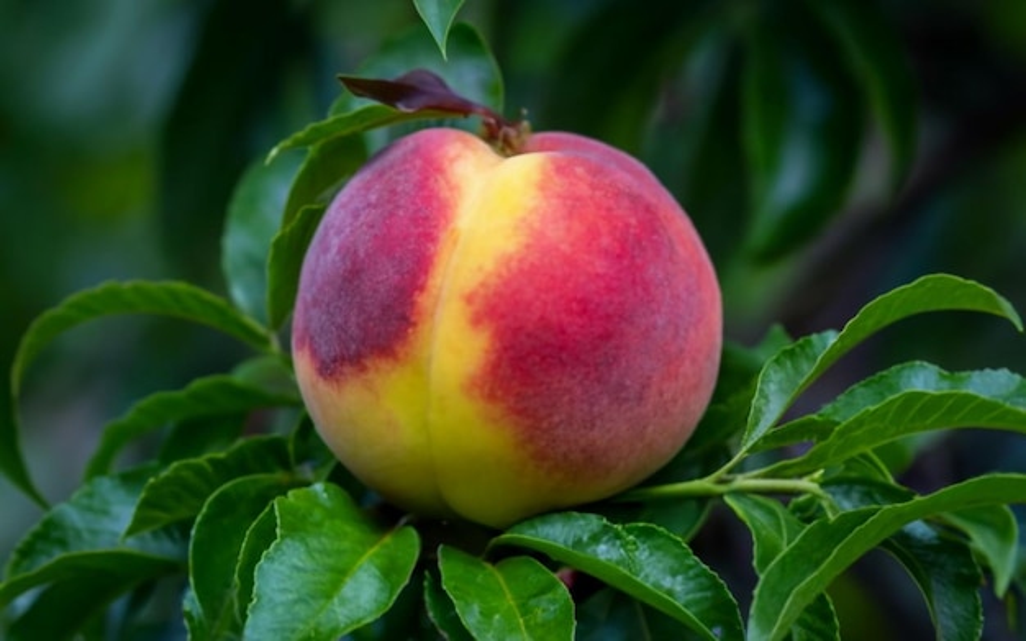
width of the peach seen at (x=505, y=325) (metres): 0.075
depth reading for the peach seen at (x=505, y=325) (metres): 0.433
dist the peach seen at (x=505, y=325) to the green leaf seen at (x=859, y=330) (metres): 0.062
